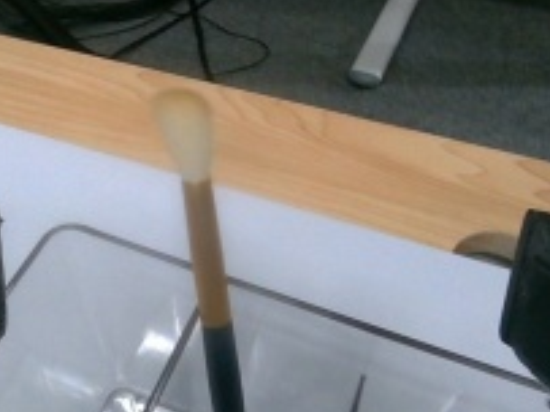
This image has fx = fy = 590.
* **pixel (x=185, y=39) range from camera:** 144.5 centimeters
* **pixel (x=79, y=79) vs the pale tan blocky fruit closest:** not in this picture
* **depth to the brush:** 13.5 centimeters
